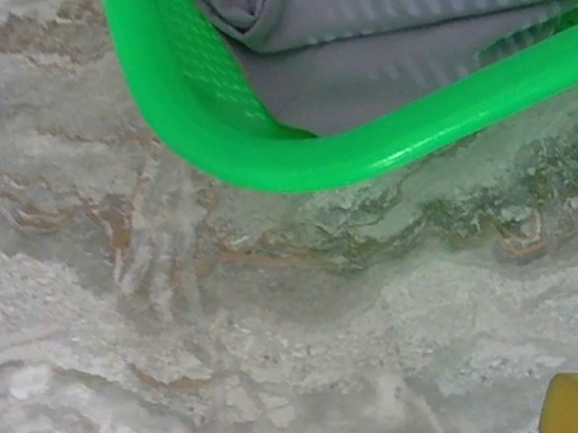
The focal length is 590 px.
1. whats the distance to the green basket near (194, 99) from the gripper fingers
I'd put it at 12.8cm.
